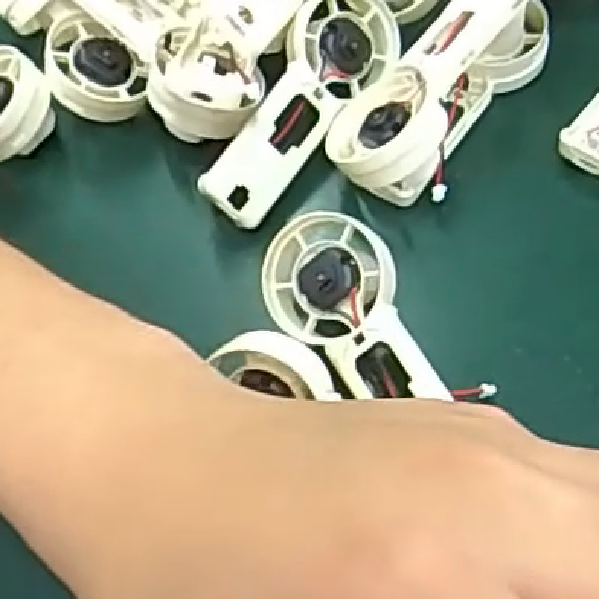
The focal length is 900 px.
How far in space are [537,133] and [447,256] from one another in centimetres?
6.7

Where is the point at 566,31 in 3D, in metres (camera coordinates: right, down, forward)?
(0.103, -0.104, 0.346)

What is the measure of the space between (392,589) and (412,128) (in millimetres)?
184

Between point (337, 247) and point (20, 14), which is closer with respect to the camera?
point (337, 247)

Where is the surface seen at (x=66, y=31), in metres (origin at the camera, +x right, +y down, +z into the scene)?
(-0.085, -0.098, 0.335)

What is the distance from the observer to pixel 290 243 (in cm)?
28.2

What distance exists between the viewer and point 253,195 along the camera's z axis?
1.001ft

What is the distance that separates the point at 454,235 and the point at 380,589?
0.653 ft

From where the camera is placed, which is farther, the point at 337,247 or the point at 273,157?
the point at 273,157

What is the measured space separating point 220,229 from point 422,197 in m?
0.073

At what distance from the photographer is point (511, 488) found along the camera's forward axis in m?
0.140

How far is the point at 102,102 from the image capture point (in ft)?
1.060

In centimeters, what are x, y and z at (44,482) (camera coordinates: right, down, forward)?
(-4.9, 3.6, 17.6)

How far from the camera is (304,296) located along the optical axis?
280 mm

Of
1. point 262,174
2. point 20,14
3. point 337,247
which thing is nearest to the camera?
point 337,247

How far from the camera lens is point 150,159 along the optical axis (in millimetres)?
337

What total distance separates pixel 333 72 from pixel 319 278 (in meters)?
0.089

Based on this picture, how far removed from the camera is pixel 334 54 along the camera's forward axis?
319 mm

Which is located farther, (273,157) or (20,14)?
(20,14)

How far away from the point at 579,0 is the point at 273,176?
0.466ft

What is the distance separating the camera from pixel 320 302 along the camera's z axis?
0.901 feet

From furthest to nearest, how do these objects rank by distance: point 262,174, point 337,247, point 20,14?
1. point 20,14
2. point 262,174
3. point 337,247

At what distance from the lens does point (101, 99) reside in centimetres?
32.3
